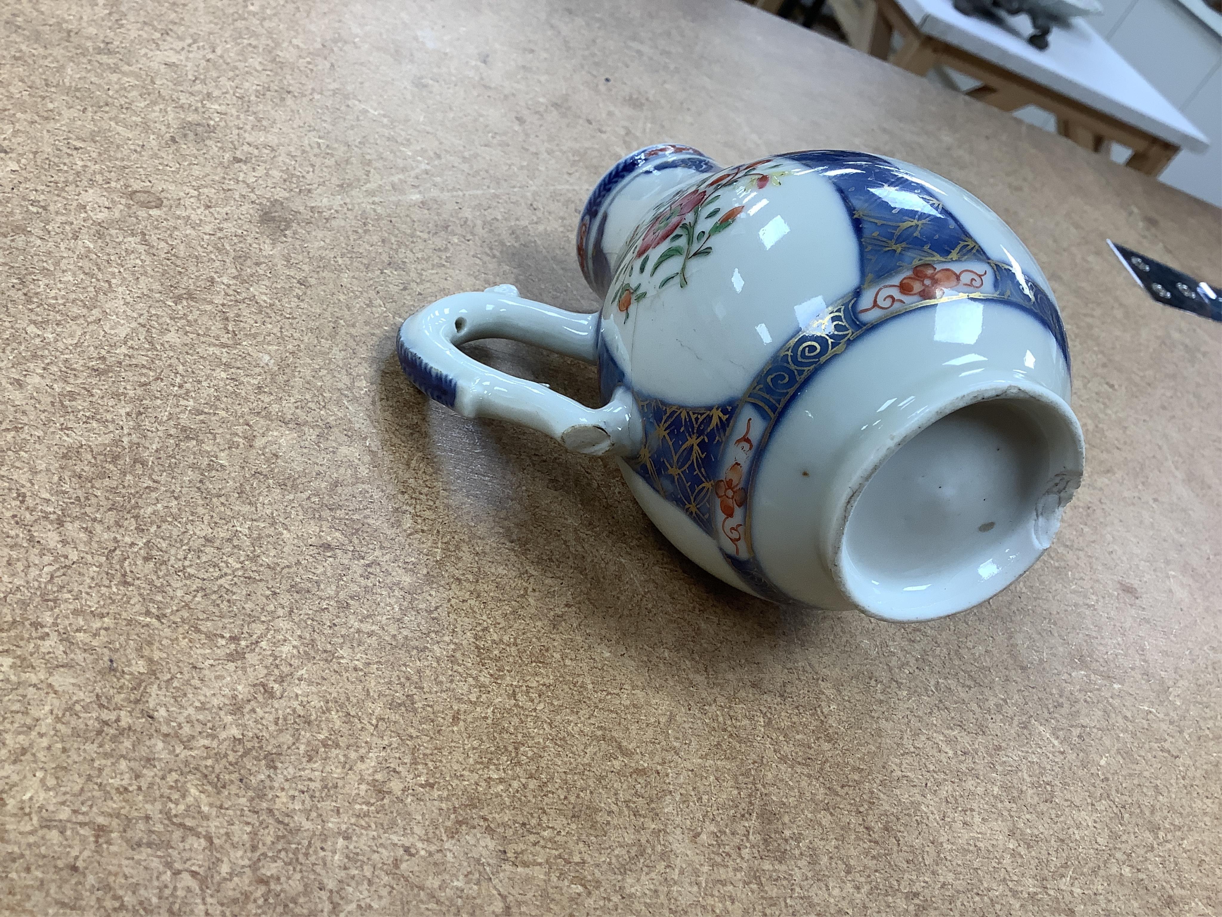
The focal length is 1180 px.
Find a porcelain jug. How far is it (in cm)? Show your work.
Pixel: (799, 374)
Endpoints: (428, 306), (1078, 462)
Size in pixels = sqrt((1078 - 428)^2 + (462 - 306)^2) = 668 px
Real size ≈ 12.4 cm
Depth = focal length * real size / size in pixels = 1180 * 12.4 / 668 = 21.9 cm
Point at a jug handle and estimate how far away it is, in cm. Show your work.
Pixel: (506, 389)
Endpoints: (408, 318), (640, 430)
Size in pixels = sqrt((640 - 408)^2 + (430 - 318)^2) = 258 px
Real size ≈ 5.4 cm
Depth = focal length * real size / size in pixels = 1180 * 5.4 / 258 = 24.7 cm
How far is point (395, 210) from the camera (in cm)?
30.9
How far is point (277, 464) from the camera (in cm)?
24.1
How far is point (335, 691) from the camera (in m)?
0.216
